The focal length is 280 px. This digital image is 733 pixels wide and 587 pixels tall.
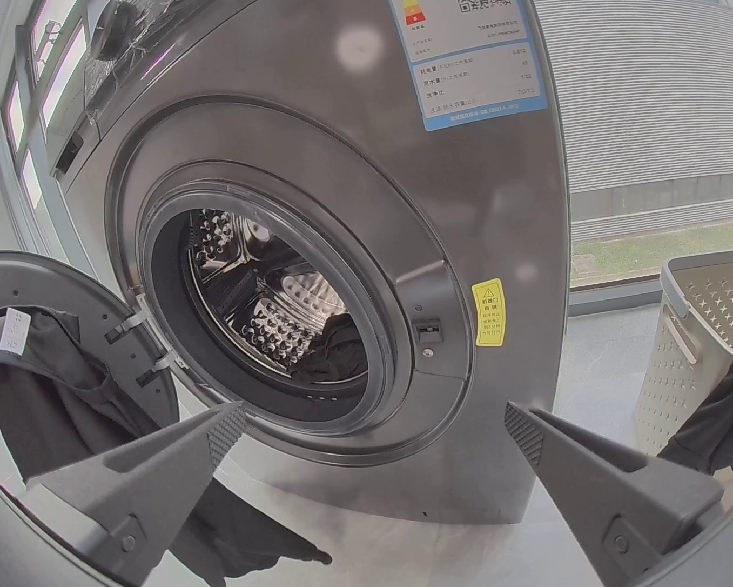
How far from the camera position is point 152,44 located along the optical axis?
0.131 metres

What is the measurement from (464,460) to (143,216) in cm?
44.8

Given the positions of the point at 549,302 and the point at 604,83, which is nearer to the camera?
the point at 549,302

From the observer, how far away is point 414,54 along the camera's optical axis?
0.112 m

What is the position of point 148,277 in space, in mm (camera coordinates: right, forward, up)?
(-266, 292, 14)

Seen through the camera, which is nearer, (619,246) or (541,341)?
(541,341)

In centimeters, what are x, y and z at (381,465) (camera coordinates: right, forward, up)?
(1.9, 34.1, -22.7)

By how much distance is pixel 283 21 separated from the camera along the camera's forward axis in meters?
0.115

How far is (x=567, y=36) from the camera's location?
0.430 m

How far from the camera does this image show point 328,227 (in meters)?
0.194

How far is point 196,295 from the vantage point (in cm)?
39.1

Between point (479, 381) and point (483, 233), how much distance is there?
0.126 metres

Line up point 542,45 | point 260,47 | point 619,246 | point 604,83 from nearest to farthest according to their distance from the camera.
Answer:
point 542,45, point 260,47, point 604,83, point 619,246

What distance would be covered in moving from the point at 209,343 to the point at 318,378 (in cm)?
17.5

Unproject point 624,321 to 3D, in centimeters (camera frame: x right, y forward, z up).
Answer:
(76.8, 65.5, -10.5)

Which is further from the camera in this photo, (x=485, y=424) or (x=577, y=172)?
(x=577, y=172)

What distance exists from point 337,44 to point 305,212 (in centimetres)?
11.1

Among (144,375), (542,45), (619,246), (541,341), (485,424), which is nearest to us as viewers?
(542,45)

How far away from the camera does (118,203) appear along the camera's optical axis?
0.812ft

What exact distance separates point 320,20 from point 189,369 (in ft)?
1.530

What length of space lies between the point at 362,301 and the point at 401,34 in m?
0.174

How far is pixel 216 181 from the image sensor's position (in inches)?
7.71

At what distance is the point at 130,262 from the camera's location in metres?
0.300
